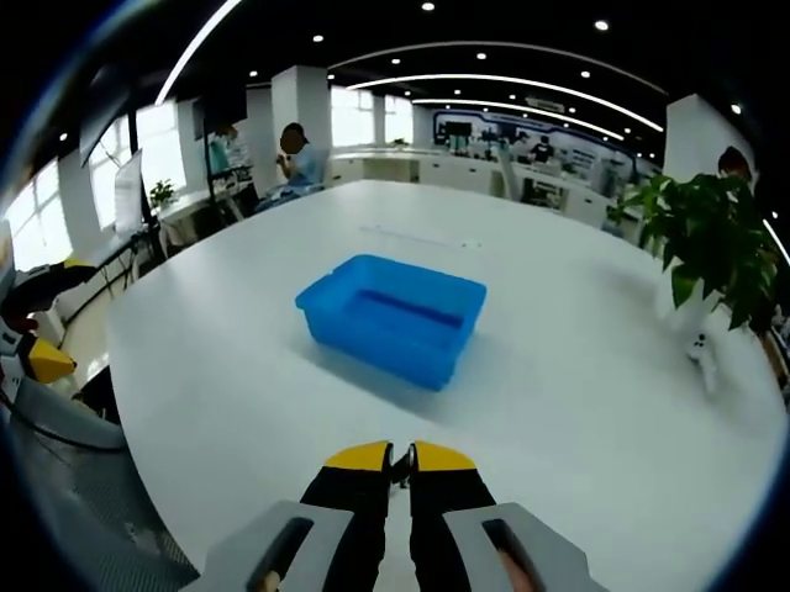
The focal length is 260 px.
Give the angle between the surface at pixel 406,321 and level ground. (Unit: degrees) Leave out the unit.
2
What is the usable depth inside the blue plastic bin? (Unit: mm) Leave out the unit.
51
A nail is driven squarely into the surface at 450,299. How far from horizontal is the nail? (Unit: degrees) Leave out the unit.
9
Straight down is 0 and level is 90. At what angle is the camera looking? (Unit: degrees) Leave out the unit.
56
